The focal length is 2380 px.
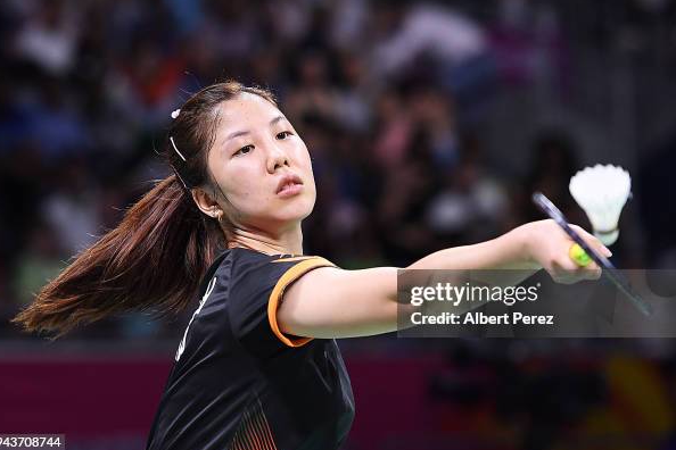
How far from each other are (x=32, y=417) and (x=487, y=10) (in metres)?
7.17

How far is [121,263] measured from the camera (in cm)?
623

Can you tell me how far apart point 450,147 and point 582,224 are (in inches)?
103

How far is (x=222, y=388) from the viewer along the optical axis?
5.23 meters

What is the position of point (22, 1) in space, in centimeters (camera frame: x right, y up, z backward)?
(-202, 143, -1520)

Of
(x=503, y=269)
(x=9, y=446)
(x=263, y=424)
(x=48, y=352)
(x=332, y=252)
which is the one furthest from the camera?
(x=332, y=252)

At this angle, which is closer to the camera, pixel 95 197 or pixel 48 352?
pixel 48 352

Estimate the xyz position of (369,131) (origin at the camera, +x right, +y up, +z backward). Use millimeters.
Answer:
(198, 594, -15071)

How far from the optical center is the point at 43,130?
14248mm

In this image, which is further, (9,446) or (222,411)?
(9,446)

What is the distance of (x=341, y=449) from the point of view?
37.2 feet

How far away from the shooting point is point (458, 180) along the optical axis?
14376mm

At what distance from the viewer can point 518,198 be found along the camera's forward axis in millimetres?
13713

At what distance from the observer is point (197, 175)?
19.1 feet

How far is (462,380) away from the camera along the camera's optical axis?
11454mm

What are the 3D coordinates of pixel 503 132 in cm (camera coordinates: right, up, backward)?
(113, 64, -1631)

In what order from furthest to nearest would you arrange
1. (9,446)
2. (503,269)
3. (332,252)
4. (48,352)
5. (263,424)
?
(332,252)
(48,352)
(9,446)
(263,424)
(503,269)

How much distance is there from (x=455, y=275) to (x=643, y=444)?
7.55 metres

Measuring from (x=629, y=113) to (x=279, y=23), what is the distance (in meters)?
2.64

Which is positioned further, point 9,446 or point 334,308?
point 9,446

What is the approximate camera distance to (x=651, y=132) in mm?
16363

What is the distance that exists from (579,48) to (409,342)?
5.75 metres

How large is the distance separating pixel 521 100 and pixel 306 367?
11.4m
